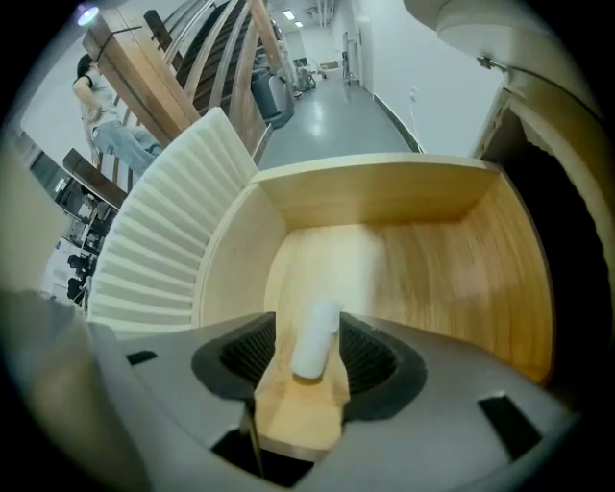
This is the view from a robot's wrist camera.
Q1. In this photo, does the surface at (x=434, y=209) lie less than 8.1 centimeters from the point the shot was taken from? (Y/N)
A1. N

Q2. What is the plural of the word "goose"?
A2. Geese

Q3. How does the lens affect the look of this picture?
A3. The wide-angle lens makes straight lines look curved and leaves the corners dark.

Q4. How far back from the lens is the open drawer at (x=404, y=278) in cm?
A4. Depth: 15.6 centimeters.

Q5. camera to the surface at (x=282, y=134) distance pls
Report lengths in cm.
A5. About 130.2 centimeters from the camera.

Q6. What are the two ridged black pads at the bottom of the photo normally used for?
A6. They are normally used for gripping and holding objects.

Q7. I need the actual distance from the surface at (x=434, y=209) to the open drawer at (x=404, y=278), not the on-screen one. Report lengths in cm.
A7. About 9.5 centimeters, straight-line.

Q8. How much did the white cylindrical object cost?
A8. I can't tell its price from the photo.

